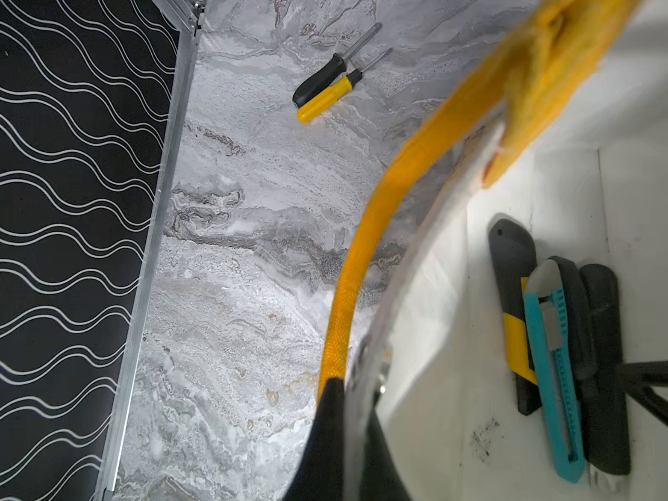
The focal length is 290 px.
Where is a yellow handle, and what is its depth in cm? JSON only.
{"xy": [327, 98], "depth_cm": 34.7}
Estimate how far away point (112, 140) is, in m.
0.38
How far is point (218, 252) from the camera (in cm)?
35.1
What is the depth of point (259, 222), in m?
0.35
